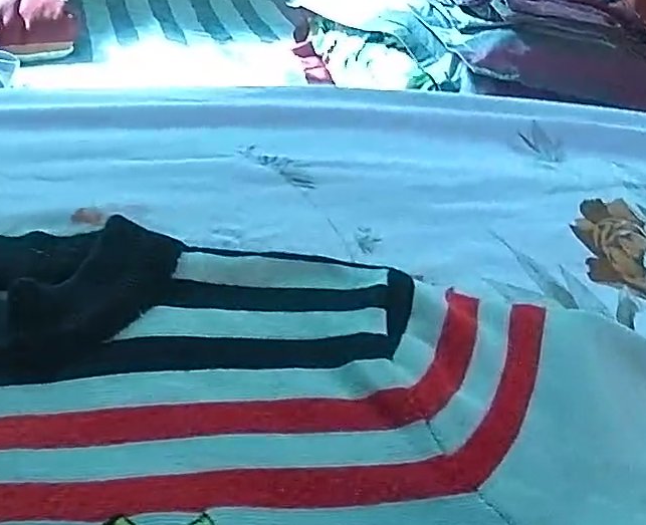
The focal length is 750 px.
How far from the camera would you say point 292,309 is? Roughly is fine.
Point 292,309 appears at a camera distance of 38 centimetres.

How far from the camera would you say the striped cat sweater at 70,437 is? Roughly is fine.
The striped cat sweater at 70,437 appears at a camera distance of 29 centimetres.

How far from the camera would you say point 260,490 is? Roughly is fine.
Point 260,490 appears at a camera distance of 28 centimetres.

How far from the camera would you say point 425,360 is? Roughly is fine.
Point 425,360 appears at a camera distance of 35 centimetres.

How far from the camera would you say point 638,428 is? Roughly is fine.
Point 638,428 appears at a camera distance of 35 centimetres.

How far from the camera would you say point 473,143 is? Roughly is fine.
Point 473,143 appears at a camera distance of 58 centimetres.

